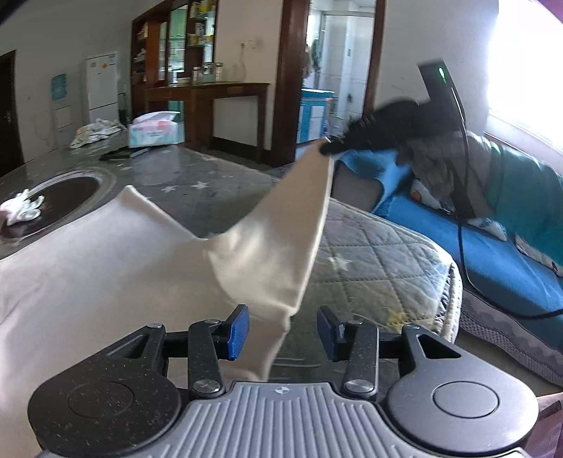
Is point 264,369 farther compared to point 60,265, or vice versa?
point 60,265

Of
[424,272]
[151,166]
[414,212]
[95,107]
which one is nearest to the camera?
[424,272]

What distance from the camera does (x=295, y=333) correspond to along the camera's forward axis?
0.629 feet

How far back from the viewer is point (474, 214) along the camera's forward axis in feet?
0.702

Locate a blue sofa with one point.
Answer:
[475, 254]

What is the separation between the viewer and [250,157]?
2422mm

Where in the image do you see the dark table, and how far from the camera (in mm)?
(197, 183), 391 mm

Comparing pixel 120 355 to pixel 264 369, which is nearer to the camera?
pixel 120 355

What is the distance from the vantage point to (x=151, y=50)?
268.6cm

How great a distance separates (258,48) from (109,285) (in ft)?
7.681

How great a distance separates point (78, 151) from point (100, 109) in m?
3.335

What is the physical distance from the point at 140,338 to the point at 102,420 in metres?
0.045

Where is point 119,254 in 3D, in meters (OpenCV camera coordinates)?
(-0.172, 0.007, 0.235)

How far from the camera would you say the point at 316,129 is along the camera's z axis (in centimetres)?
295.1

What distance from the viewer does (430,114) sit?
211 millimetres

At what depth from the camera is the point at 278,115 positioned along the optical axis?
79.93 inches

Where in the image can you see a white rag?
[21, 208]

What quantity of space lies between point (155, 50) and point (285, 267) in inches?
169.19

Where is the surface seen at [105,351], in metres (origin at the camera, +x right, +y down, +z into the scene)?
(-0.058, 0.034, 0.065)

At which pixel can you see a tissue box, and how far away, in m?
(155,130), 0.519 m

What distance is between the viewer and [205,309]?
189 millimetres

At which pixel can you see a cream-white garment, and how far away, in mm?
(106, 268), 217 mm
